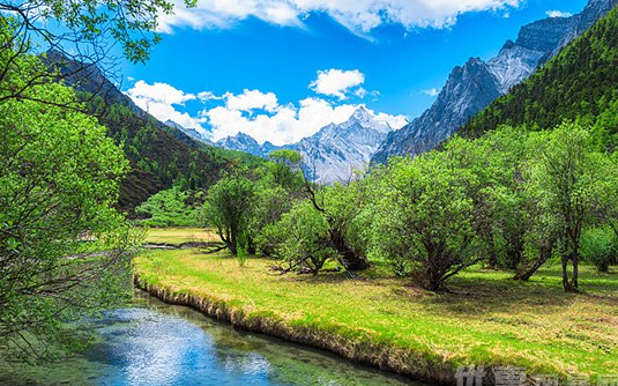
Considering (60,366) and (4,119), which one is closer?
(4,119)

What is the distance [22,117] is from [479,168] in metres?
31.8

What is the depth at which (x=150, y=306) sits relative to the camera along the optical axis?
33039mm

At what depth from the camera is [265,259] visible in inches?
2398

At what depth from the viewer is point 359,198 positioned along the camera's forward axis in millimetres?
44553

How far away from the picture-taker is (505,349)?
18080mm

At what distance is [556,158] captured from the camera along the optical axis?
1259 inches

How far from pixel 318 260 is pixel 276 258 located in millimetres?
12859

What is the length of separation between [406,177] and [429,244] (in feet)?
17.6

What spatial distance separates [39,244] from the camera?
11561 mm

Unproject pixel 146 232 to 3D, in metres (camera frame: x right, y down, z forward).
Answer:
(-8.28, 2.03, 20.18)

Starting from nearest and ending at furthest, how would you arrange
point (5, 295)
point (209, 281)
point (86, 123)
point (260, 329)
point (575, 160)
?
point (5, 295)
point (86, 123)
point (260, 329)
point (575, 160)
point (209, 281)

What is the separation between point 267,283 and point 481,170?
2107cm

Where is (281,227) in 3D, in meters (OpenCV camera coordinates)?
(-3.31, 4.05, 47.68)

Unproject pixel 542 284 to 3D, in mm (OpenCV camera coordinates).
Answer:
(20267, 8038, 36249)

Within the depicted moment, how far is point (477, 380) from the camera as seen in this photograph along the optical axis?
1719 cm

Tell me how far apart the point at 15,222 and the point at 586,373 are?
20.1m

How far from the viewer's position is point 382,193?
3557 centimetres

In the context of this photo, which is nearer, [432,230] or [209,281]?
[432,230]

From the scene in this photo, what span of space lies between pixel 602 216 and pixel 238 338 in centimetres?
2951

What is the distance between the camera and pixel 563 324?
22657mm

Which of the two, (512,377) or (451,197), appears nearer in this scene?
(512,377)

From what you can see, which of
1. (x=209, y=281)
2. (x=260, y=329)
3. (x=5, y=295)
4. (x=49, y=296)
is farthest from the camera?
(x=209, y=281)
